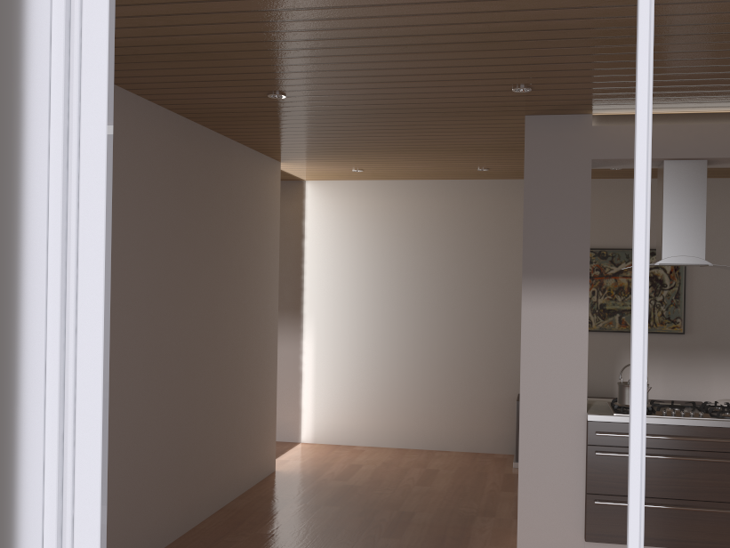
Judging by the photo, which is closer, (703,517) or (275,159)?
(703,517)

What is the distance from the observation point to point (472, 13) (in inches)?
119

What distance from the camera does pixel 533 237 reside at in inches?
188

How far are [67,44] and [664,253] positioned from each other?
3.89 metres

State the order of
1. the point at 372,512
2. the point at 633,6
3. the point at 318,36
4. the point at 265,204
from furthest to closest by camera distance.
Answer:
the point at 265,204
the point at 372,512
the point at 318,36
the point at 633,6

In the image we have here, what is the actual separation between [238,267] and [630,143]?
299 cm

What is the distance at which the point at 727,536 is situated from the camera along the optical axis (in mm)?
4420

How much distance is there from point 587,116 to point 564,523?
8.06 feet

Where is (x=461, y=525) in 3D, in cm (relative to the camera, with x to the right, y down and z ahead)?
(67, 173, 540)

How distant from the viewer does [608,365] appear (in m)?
7.47

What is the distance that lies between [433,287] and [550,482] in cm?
336

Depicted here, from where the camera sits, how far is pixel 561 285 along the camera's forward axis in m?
4.73

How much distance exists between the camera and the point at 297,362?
26.8 feet

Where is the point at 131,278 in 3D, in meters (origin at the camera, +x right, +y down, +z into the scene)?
(-1.31, 0.03, 4.49)

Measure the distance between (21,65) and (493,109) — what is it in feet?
11.2

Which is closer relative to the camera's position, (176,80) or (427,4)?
(427,4)

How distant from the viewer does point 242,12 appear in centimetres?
308

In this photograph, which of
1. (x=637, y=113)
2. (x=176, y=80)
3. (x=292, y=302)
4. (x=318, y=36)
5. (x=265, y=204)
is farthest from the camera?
(x=292, y=302)

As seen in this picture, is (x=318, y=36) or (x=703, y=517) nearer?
(x=318, y=36)

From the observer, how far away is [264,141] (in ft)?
19.4

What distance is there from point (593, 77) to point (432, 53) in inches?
35.0

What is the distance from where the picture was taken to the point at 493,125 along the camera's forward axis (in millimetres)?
5127

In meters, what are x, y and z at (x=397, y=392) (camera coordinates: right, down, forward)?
(0.32, 1.20, 7.92)
